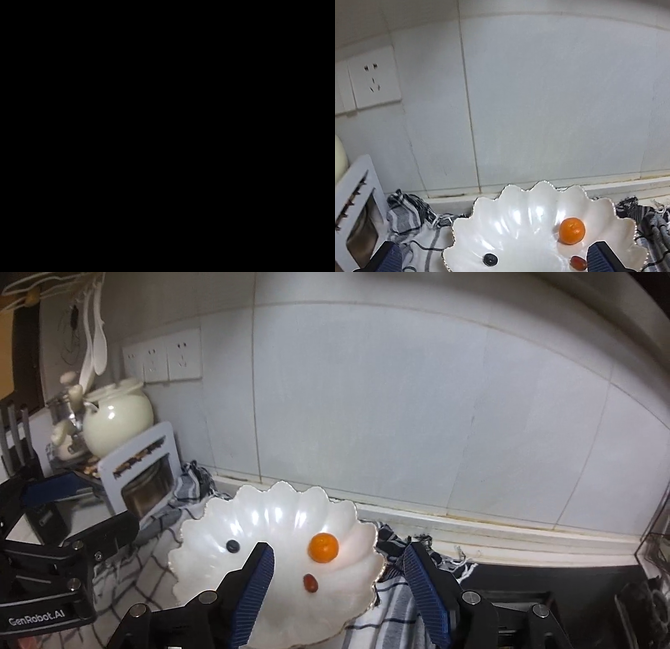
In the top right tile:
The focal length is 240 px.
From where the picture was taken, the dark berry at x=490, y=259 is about 32.6 centimetres away.
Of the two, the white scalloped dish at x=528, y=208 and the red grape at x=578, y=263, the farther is the white scalloped dish.
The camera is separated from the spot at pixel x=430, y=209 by 43.0 centimetres.
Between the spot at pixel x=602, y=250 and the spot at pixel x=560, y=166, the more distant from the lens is the spot at pixel x=560, y=166.
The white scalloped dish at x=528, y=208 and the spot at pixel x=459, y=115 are 20.0 centimetres apart.
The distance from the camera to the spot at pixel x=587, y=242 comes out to 35.6 centimetres.
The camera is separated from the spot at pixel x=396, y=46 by 33.4 centimetres.
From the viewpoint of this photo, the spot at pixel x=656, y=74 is 37.2 centimetres away.
